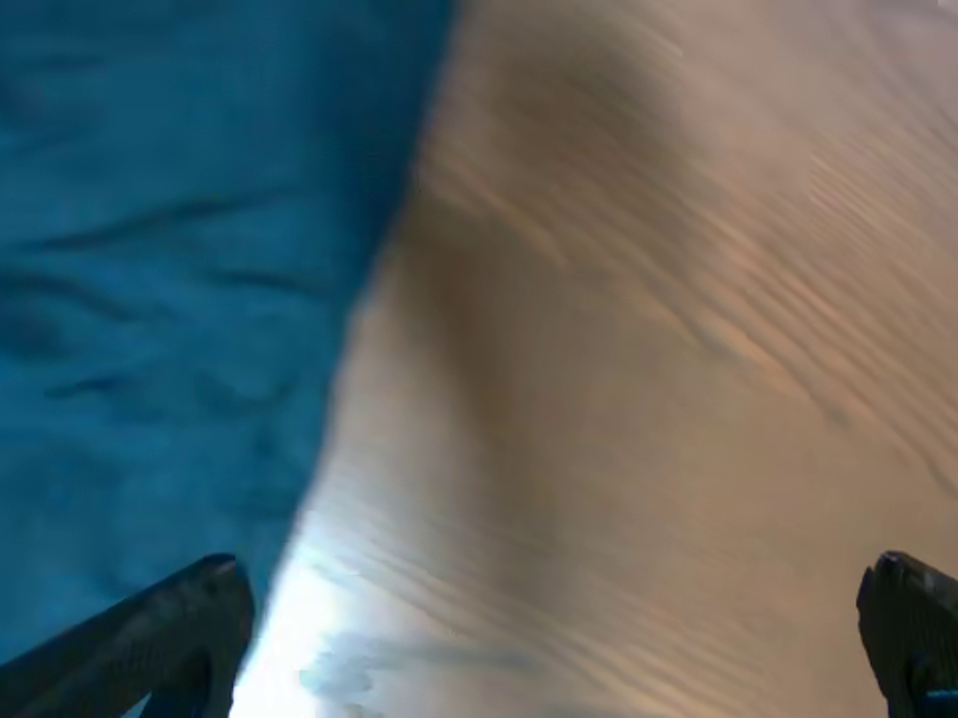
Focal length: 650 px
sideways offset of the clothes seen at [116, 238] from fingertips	176 mm left
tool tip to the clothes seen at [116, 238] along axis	180 mm
